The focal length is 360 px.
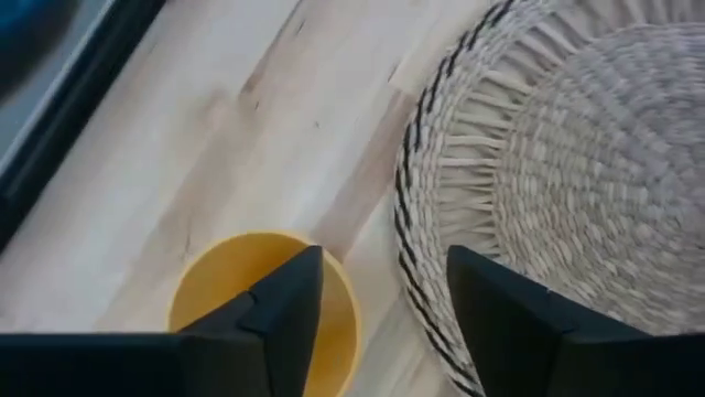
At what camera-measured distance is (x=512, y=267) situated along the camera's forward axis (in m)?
0.23

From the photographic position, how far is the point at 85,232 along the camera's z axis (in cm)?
26.8

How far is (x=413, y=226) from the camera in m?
0.24

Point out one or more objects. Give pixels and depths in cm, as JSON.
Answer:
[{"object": "yellow cup", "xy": [229, 271], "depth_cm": 15.9}]

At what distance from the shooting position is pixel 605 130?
0.23 metres

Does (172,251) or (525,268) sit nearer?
(525,268)

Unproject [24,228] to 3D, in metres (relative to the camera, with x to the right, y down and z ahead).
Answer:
(-0.255, 0.020, 0.273)

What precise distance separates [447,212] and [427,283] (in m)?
0.05

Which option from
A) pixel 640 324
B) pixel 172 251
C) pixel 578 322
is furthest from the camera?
pixel 172 251

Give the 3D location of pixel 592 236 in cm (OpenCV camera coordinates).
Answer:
(15.3, 2.2, 22.8)

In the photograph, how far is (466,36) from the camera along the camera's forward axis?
251mm

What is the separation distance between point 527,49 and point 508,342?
23.7 cm

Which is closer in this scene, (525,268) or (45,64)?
(525,268)

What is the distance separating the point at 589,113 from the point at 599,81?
23mm

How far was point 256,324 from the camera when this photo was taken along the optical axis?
61 mm

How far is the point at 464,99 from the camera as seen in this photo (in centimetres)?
24.6

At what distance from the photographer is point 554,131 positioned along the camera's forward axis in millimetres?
238

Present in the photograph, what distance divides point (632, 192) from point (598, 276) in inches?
2.33
